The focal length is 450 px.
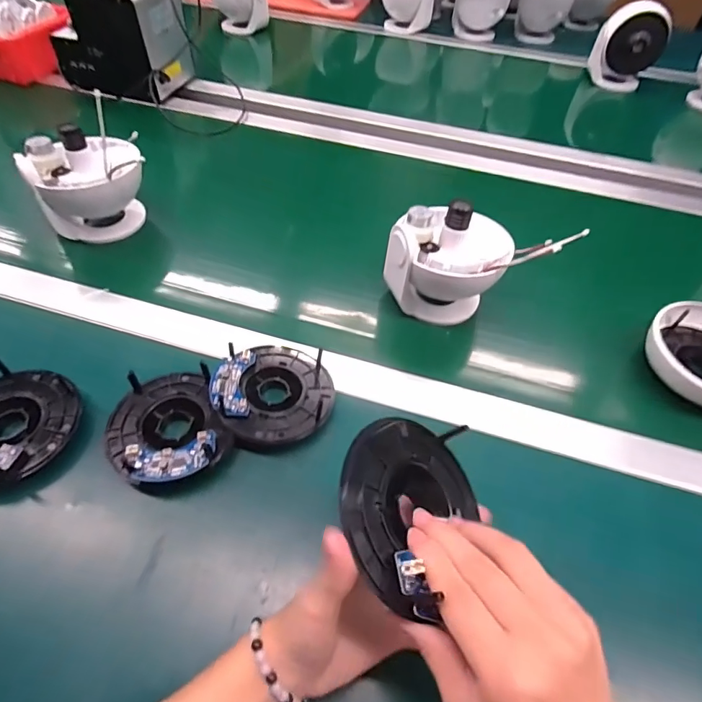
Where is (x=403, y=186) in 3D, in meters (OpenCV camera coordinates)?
(0.122, -0.384, 1.057)

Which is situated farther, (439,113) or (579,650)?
(439,113)

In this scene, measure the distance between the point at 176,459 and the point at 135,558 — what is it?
71 mm

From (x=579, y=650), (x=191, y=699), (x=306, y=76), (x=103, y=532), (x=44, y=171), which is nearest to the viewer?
(x=579, y=650)

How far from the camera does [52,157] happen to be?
0.496 meters

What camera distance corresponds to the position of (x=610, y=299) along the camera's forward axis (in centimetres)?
106.2

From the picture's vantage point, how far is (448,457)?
28.3 cm

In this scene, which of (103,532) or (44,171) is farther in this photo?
(44,171)

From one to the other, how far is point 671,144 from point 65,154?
1.098 m

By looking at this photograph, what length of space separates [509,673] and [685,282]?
1030mm

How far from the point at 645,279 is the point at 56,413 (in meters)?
1.109

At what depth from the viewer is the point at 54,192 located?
480 mm

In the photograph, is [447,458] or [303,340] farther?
[303,340]

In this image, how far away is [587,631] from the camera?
0.634 ft

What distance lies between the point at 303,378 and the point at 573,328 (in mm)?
940

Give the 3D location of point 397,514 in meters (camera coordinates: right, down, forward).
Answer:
(0.024, 0.086, 0.237)

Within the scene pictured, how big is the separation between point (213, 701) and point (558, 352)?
1.113m

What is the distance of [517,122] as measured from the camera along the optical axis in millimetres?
1220

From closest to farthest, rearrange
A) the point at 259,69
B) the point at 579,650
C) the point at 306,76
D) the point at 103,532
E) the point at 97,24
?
the point at 579,650 < the point at 103,532 < the point at 97,24 < the point at 259,69 < the point at 306,76

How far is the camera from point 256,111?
0.771m

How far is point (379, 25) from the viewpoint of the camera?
1131 mm

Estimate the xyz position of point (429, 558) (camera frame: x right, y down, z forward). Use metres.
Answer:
(0.038, 0.099, 0.217)

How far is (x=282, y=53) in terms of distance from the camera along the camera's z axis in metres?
1.151
